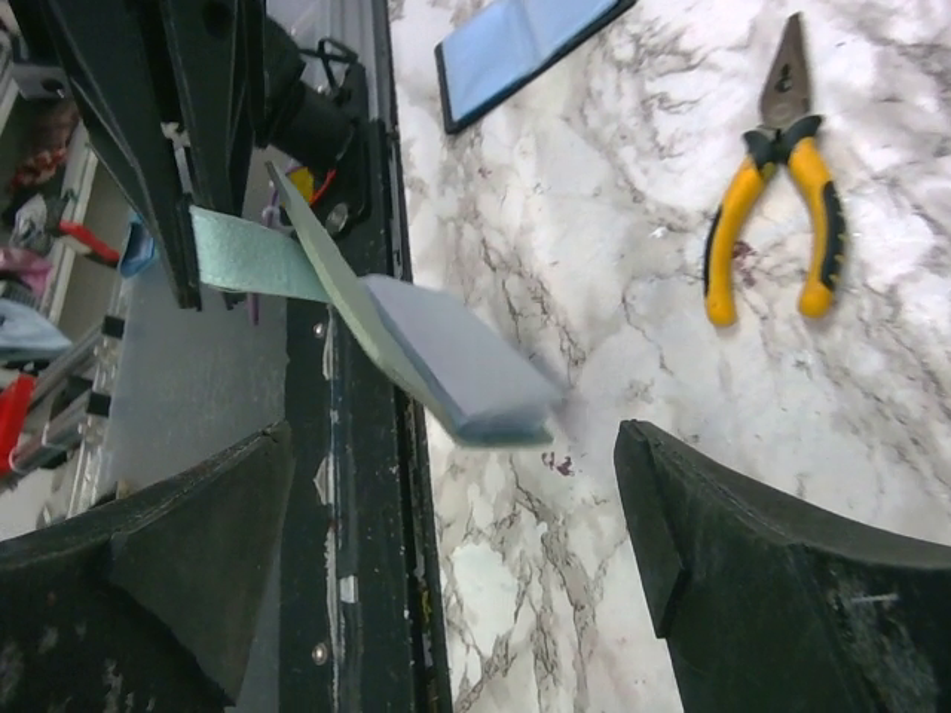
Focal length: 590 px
Tell me whether the blue two-panel wallet sits left of the fingers. Yes or no?
no
How much further along its pointing direction must the tool tip go to reach the level of the blue two-panel wallet?
14.7 in
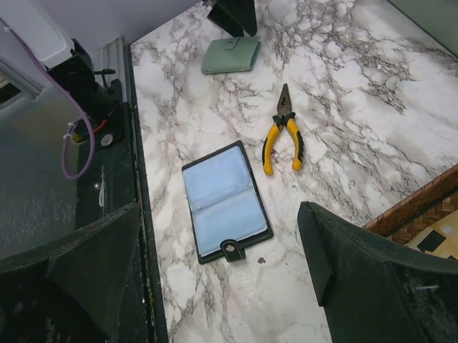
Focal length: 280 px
Tell me whether the brown woven divided tray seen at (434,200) sits left of the fingers. Yes or no?
no
How much further along its pointing direction must the tool tip go to reach the level of the blue two-panel wallet?
4.4 in
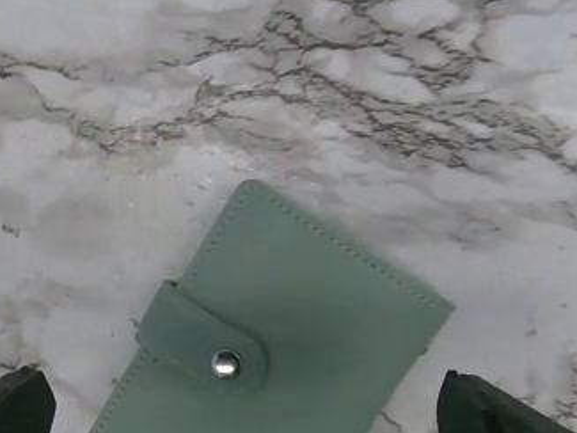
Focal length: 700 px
Tell me whether the pale green card holder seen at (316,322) sits left of the fingers. Yes or no?
no
How much further along its pointing direction must the tool tip go to reach the level of the pale green card holder?
2.1 in
